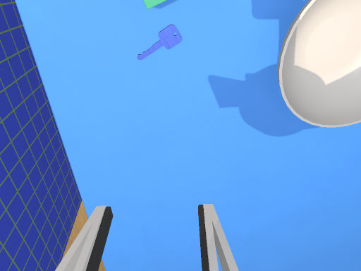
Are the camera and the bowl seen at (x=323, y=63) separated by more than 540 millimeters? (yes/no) No
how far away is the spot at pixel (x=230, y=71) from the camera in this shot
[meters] The depth is 0.304 meters.
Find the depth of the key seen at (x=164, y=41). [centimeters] Roughly 27.6 centimeters from the viewpoint.
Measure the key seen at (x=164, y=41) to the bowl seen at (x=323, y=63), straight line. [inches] Roughly 7.7 inches.
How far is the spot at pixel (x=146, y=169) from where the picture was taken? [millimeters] It's about 377 millimeters away.
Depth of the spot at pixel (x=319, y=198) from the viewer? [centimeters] Close to 44.2 centimeters.
